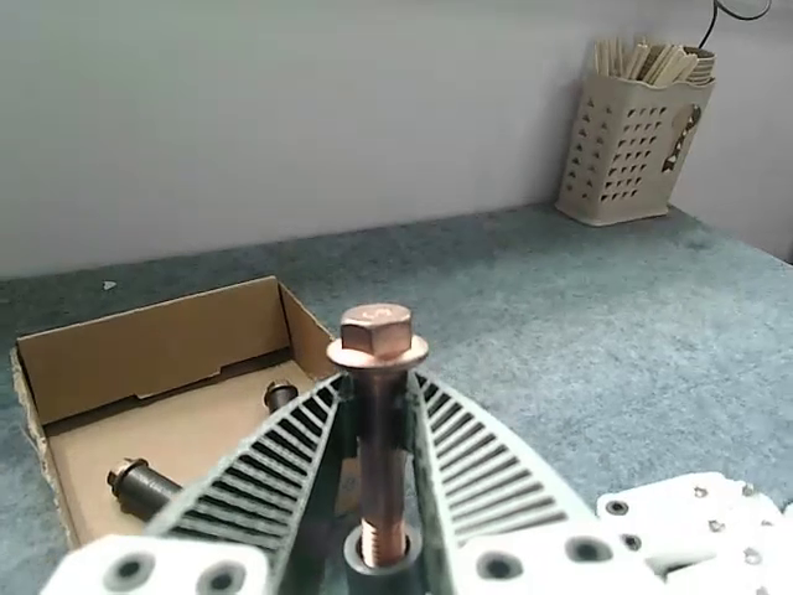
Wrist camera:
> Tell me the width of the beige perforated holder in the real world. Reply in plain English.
About 141 millimeters, judging by the image.
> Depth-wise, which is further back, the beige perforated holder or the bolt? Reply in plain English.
The beige perforated holder is the farther one.
